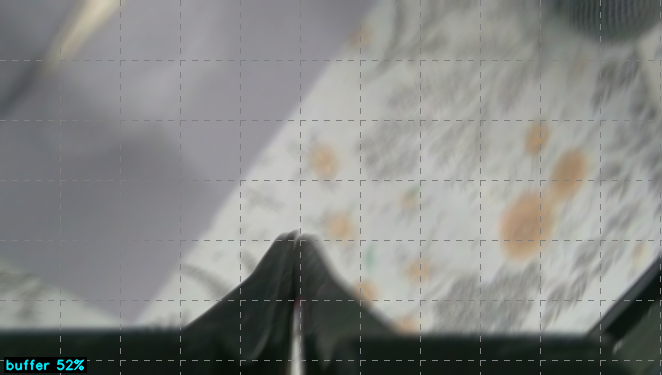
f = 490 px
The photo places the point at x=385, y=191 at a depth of 254 millimeters.
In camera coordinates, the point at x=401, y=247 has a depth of 266 millimeters.
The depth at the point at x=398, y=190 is 258 millimeters.
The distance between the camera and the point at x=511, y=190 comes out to 291 millimeters.
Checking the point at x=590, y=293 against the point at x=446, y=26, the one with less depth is the point at x=446, y=26.
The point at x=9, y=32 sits 171 millimeters from the camera.
